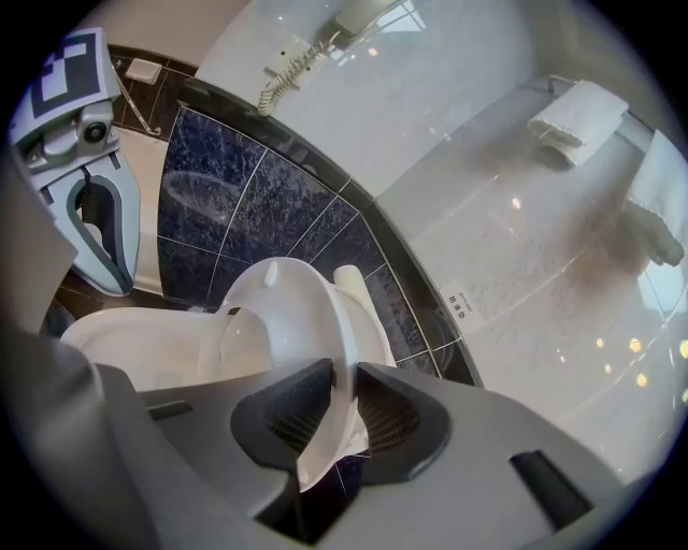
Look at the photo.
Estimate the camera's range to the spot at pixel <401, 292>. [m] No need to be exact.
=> 0.36 m.
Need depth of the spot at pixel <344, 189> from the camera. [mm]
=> 439 mm.
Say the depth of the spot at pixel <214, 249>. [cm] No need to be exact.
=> 47 cm.
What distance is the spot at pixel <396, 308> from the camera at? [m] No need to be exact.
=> 0.36 m.
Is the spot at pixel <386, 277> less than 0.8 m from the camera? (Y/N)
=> Y.
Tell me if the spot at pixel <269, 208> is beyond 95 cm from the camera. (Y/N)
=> N.
